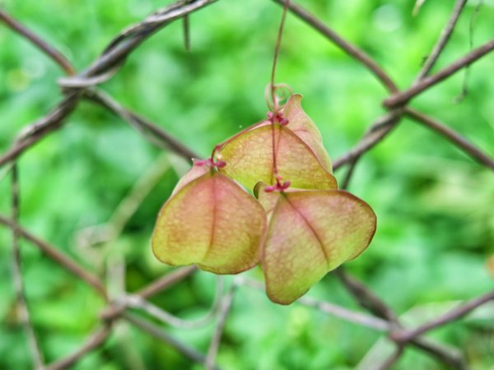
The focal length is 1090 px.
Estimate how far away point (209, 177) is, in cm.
22.5
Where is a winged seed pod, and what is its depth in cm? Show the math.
Location: (310, 237)
Endpoints: (264, 278), (356, 197)
Size in pixels = sqrt((356 - 264)**2 + (278 - 197)**2) = 123 px
Actual size ~ 2.5 cm
Depth = focal length * actual size / size in pixels = 1090 * 2.5 / 123 = 22.2 cm
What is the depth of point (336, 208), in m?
0.22
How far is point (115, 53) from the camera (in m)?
0.29
